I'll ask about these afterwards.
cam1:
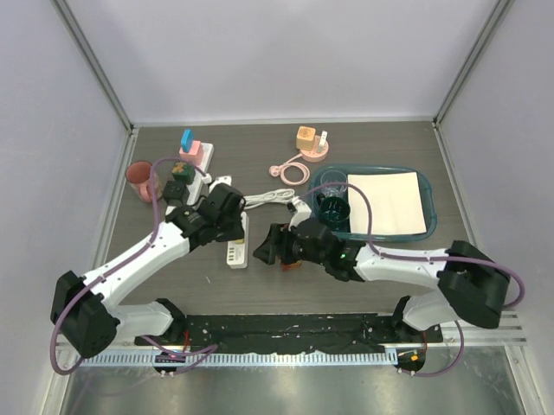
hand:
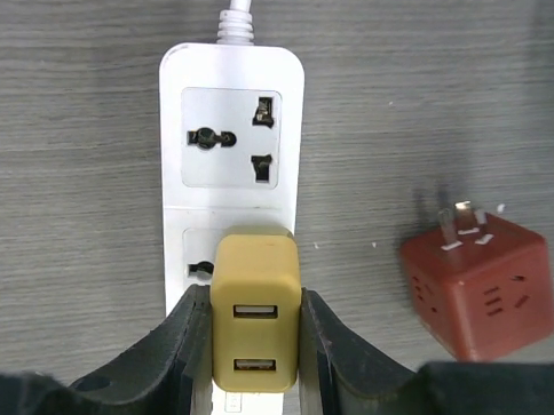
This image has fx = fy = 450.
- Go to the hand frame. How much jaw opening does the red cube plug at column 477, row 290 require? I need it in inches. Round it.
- roughly 3 inches
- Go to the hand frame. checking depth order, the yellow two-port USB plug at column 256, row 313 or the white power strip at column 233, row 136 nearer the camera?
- It looks like the yellow two-port USB plug is nearer.
